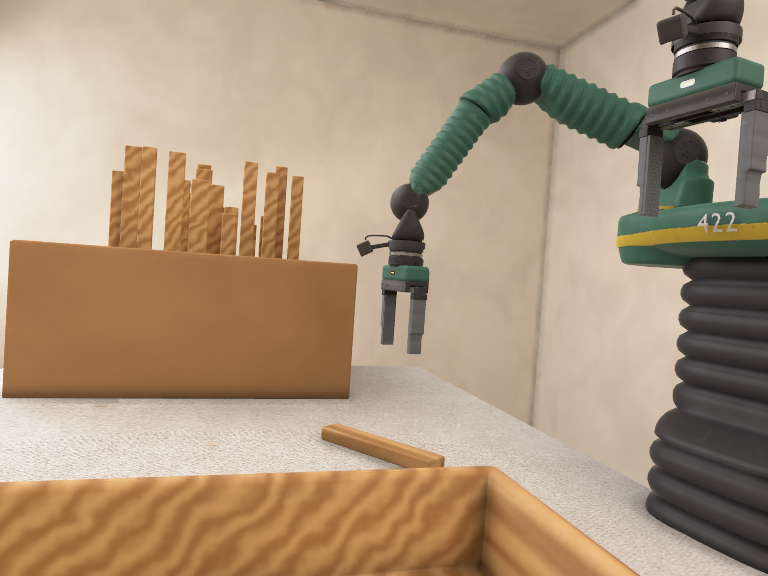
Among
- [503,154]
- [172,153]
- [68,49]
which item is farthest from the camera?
[503,154]

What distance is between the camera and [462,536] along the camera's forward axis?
65.3cm

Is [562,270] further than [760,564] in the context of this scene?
Yes

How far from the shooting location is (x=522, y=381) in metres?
3.738

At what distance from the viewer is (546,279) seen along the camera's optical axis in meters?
3.712

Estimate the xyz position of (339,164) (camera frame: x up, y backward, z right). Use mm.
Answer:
(747, -3338, -269)

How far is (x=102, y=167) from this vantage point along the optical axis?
298.6cm

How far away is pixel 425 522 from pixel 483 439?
63.3cm

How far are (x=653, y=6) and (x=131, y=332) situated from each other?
9.834 ft

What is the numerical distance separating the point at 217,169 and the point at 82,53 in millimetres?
895

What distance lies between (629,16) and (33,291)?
3.196 meters

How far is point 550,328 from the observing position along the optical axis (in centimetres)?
363.3

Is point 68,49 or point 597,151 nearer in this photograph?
point 68,49

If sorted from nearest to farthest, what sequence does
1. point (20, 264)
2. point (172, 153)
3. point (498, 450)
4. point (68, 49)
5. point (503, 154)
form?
point (498, 450) < point (20, 264) < point (172, 153) < point (68, 49) < point (503, 154)

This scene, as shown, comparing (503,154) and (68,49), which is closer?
(68,49)

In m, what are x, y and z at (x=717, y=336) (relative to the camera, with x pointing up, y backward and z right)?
(-0.077, -0.878, 0.531)

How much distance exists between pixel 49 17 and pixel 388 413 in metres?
2.880

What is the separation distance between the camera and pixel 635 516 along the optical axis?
2.863ft

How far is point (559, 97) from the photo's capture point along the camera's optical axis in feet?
3.232

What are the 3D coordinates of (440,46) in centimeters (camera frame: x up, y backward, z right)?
(152.4, -348.2, 35.7)

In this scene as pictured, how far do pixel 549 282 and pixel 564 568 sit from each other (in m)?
3.317

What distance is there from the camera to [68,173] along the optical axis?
2943 millimetres

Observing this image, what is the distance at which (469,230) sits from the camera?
11.770ft
